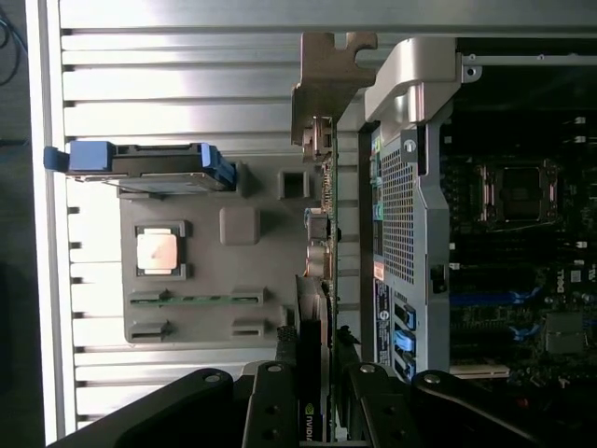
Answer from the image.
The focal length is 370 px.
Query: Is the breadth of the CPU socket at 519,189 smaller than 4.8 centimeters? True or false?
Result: false
